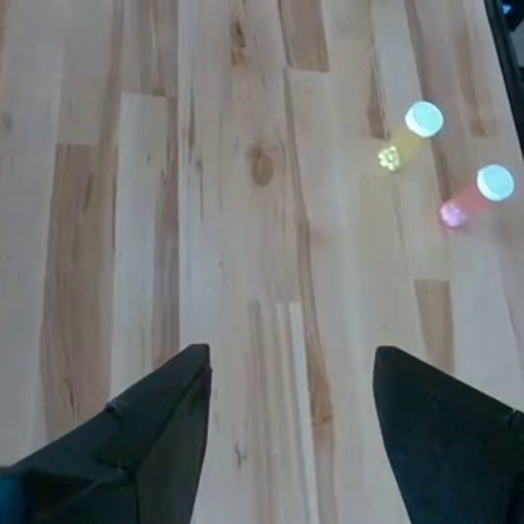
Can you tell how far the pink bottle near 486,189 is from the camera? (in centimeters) 36.4
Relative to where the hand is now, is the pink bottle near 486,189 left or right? right
